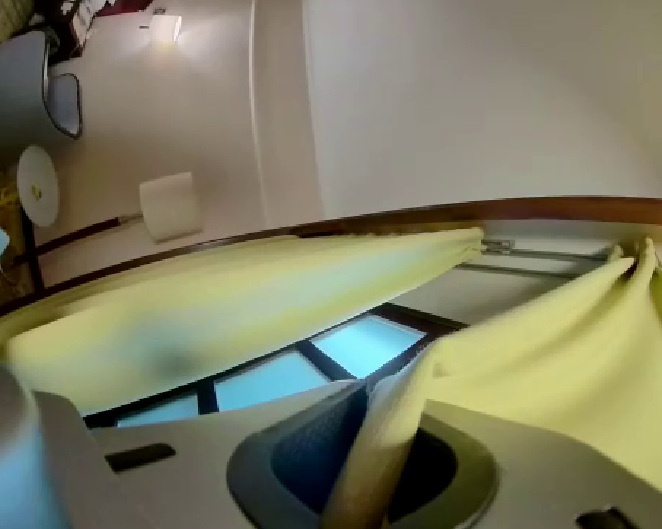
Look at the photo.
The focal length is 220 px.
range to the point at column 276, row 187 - 2.12 m.
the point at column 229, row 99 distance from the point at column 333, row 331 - 2.34 m.
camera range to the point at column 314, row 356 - 0.51 m.
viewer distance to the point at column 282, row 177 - 2.14 m.
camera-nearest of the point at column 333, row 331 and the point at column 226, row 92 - The point at column 333, row 331.
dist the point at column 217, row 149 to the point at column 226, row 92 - 0.61 m.
